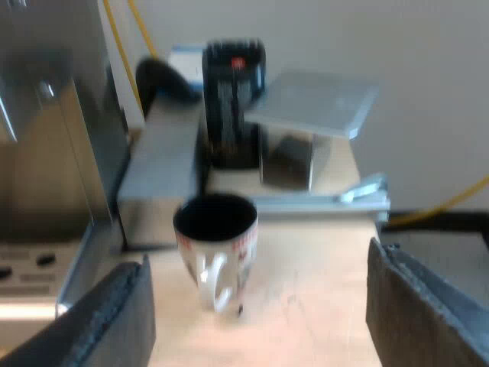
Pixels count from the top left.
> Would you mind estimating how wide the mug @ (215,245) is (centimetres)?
Approximately 7.2 centimetres.
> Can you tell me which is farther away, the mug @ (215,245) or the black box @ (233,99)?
The black box.
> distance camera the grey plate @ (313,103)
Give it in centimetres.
Approximately 58.7 centimetres.
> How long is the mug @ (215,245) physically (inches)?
Approximately 4.6 inches.
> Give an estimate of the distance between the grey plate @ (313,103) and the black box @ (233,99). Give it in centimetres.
Approximately 10.3 centimetres.
